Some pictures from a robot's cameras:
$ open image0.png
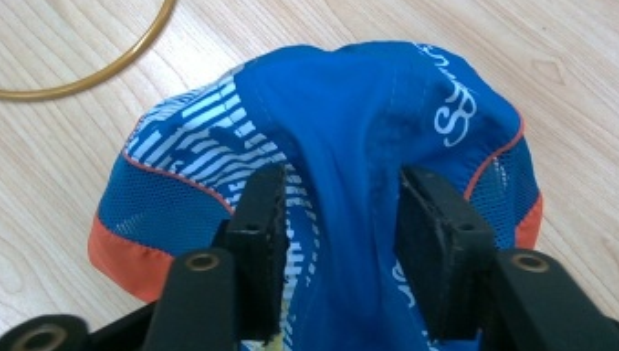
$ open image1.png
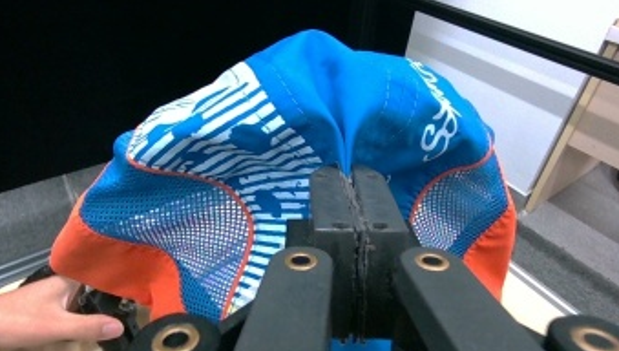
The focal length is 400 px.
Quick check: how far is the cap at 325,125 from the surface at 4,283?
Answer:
Roughly 145.0 centimetres
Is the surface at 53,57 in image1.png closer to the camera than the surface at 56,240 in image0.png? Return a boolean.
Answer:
False
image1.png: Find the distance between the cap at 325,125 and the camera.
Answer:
Roughly 12.8 centimetres
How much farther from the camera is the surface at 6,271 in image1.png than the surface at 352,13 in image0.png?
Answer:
99.5 centimetres
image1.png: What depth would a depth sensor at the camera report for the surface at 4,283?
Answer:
Roughly 119.1 centimetres
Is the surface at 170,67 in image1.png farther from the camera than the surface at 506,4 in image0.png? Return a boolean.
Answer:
True
